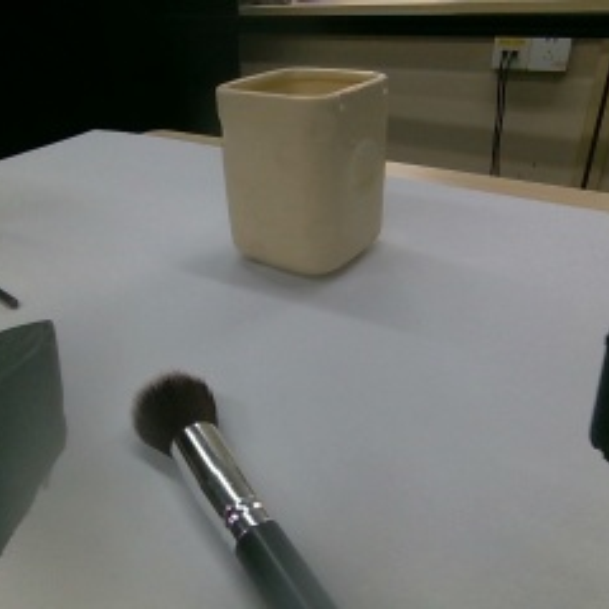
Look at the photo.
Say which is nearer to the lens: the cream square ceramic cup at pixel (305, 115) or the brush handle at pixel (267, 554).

The brush handle, by the look of it.

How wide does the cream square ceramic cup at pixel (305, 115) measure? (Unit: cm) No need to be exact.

10 cm wide.

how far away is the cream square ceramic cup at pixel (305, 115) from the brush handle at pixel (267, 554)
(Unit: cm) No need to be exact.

roughly 21 cm

